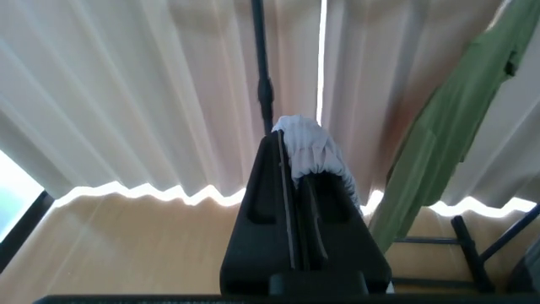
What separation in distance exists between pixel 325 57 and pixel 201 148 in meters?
0.609

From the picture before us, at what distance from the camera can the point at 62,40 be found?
2.586ft

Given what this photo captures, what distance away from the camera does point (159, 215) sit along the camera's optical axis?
1.308m

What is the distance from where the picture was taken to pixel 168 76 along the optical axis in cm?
85.7

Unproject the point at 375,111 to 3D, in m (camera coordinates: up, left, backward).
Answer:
(0.135, -0.344, -0.875)

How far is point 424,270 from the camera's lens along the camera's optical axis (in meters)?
1.034

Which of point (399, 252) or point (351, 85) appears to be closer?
point (351, 85)

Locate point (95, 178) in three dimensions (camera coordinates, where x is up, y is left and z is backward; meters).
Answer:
(-0.121, 0.842, -1.337)

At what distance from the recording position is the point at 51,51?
82.0 cm

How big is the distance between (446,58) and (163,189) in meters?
1.249

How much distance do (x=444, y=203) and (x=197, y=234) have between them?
1.092m

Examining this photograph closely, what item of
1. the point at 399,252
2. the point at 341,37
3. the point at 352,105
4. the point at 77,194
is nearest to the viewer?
the point at 341,37

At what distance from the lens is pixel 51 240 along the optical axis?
1270 millimetres

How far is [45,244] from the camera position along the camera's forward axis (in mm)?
1259

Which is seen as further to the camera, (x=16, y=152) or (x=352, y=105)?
(x=16, y=152)

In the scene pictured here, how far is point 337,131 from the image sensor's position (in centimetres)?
94.9

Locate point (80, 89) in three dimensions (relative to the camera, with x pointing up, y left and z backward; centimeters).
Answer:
(22.0, 63.2, -91.9)

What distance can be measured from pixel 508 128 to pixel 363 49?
0.564 m

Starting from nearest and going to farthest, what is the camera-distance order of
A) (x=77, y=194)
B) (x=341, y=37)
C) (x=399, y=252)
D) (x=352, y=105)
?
(x=341, y=37)
(x=352, y=105)
(x=399, y=252)
(x=77, y=194)

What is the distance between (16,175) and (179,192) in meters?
0.739

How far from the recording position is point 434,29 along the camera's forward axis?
670 millimetres

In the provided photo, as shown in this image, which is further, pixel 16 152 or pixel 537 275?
pixel 16 152

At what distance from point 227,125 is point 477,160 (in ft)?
2.964
